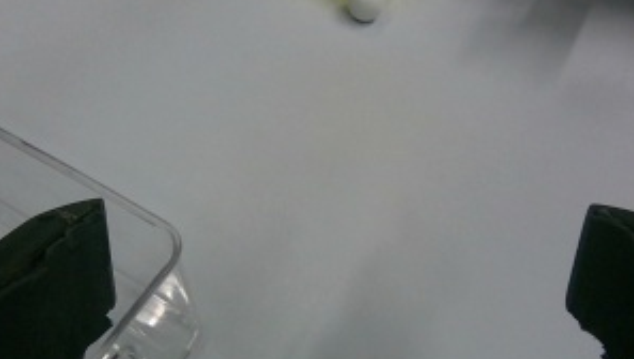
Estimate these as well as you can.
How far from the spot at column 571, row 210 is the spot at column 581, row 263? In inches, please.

8.1 in

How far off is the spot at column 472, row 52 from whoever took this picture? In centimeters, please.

34.7 cm

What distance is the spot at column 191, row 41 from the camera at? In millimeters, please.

326 mm

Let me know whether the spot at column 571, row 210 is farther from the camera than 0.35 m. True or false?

false

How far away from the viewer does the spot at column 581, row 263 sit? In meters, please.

0.085 m

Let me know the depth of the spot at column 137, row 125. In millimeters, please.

276 mm

